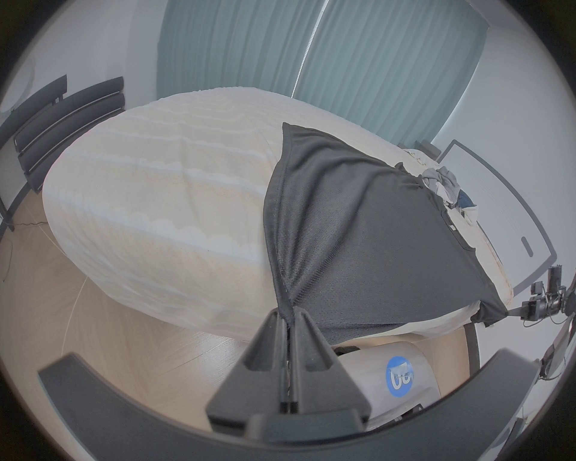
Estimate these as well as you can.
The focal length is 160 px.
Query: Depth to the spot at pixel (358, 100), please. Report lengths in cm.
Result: 119.4 centimeters.
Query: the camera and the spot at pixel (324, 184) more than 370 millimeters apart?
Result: No.
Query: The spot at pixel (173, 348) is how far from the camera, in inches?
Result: 12.8 inches.
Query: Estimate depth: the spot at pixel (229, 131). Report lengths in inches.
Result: 9.9 inches.
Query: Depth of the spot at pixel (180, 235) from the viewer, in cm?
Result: 12.0 centimeters.
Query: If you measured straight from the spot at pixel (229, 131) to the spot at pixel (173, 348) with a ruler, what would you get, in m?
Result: 0.582 meters.
